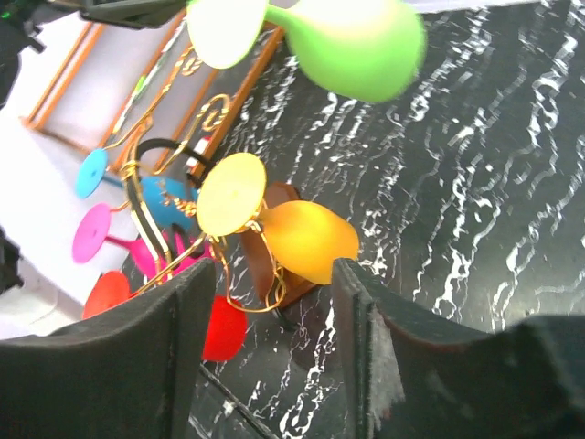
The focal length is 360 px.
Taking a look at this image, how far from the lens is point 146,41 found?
78.7 cm

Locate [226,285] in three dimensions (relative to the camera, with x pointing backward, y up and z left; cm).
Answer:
(-64.0, -11.2, 11.9)

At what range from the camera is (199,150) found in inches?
31.72

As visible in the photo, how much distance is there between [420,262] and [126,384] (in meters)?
0.44

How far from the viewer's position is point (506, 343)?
0.04m

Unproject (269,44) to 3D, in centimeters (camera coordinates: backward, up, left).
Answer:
(-79.9, 39.8, 5.4)

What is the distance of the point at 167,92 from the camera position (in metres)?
0.81

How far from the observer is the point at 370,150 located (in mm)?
565

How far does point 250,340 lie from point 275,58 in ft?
1.95

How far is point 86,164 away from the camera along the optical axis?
20.49 inches

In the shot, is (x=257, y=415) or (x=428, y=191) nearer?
(x=428, y=191)

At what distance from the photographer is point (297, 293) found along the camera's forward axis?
1.764 feet

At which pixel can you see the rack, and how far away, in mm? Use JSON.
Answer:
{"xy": [133, 172], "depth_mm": 369}

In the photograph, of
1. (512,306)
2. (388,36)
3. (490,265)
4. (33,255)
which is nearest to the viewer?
(388,36)

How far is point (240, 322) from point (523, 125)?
0.43m

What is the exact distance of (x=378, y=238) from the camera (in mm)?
507

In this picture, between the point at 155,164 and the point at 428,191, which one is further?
the point at 155,164

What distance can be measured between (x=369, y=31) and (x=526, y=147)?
0.31 metres
